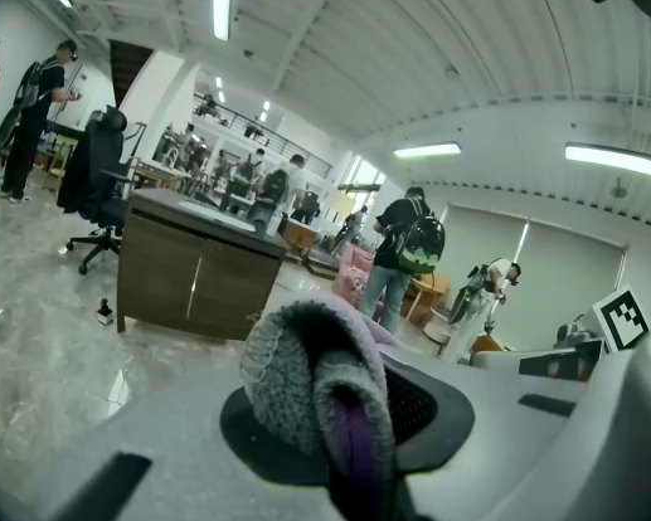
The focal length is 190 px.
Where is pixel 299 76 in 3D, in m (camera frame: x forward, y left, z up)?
(2.199, 0.451, 2.824)

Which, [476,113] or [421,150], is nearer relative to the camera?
[476,113]

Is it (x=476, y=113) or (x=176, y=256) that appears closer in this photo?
(x=176, y=256)

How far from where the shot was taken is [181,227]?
2.436ft

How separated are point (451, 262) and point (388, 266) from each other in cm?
288.3

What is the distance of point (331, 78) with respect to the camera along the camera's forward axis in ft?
6.739

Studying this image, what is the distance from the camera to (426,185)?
13.677 ft

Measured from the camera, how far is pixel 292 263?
369.2 cm

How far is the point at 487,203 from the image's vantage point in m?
2.865

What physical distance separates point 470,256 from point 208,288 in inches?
163.32

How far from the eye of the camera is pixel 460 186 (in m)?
3.375

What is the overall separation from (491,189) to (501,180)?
1.525ft

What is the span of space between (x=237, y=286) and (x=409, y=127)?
3.144m

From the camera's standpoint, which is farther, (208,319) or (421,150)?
(421,150)

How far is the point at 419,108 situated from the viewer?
1925 mm

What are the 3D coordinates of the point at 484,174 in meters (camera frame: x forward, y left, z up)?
(2.468, -2.704, 1.460)

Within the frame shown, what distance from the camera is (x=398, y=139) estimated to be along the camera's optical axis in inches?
112.96

